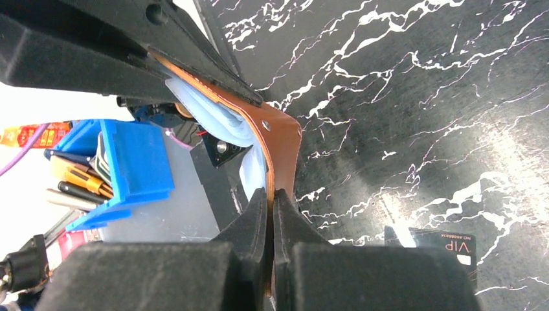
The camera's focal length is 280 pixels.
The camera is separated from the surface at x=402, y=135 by 30.5 centimeters.
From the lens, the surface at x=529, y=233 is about 24.8 centimeters away.
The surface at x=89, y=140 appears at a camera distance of 50.0 centimeters.
